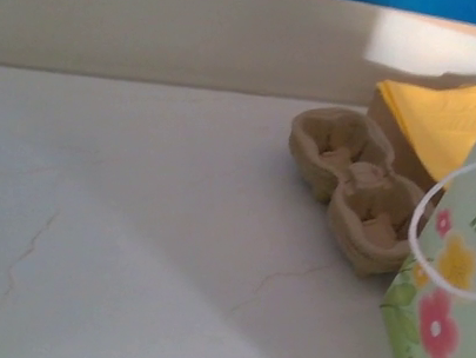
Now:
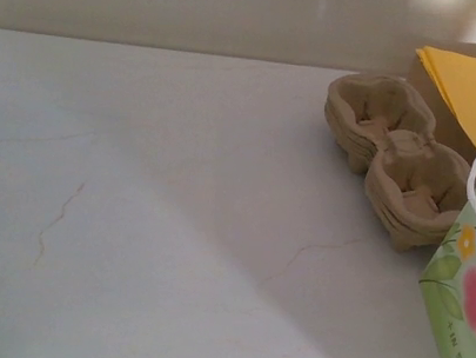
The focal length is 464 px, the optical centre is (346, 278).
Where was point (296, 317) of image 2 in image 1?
[262, 344]
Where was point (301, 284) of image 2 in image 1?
[267, 311]
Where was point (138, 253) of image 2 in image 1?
[107, 285]
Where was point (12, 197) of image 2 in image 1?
out of view
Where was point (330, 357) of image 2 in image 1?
out of view
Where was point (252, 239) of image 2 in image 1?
[219, 269]
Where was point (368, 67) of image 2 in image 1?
[332, 98]
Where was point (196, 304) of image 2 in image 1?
[165, 334]
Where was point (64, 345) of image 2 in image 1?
out of view
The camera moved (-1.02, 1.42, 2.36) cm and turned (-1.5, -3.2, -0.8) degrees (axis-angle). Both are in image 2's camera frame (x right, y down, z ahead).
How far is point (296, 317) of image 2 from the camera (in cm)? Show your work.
Same point in image 1: (262, 344)
Lens distortion: small
Without the rotation = (262, 344) rotated by (1.5, 3.2, 0.8) degrees = (288, 330)
Shift in y = 330 − 317 = 13 px
Pixels from centre = 330 − 278 = 52 px
Depth = (focal length × move down − pixels from centre × move ahead) ÷ shift = (464 × 1.42 − 52 × 2.36) ÷ 13 = (658.88 − 122.72) ÷ 13 = 536.16 ÷ 13 = 41.2 cm
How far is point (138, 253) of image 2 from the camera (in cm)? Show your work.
Same point in image 1: (107, 285)
Lens distortion: small
Without the rotation = (107, 285) rotated by (1.5, 3.2, 0.8) degrees = (139, 270)
Shift in y = 270 − 253 = 17 px
Pixels from centre = 270 − 278 = -8 px
Depth = (focal length × move down − pixels from centre × move ahead) ÷ shift = (464 × 1.42 − (-8) × 2.36) ÷ 17 = (658.88 − (-18.88)) ÷ 17 = 677.76 ÷ 17 = 39.9 cm
